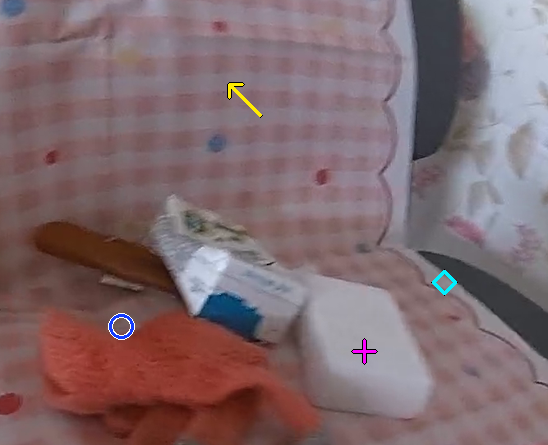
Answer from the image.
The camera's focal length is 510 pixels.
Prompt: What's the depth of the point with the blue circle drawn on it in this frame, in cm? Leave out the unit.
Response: 30.5

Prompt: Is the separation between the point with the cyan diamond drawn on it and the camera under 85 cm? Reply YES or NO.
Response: YES

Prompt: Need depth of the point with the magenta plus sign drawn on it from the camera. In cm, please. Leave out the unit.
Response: 27.8

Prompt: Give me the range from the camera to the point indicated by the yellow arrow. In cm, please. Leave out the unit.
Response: 38.3

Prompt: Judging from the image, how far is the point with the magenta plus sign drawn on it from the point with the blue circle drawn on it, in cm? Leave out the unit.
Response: 15.1

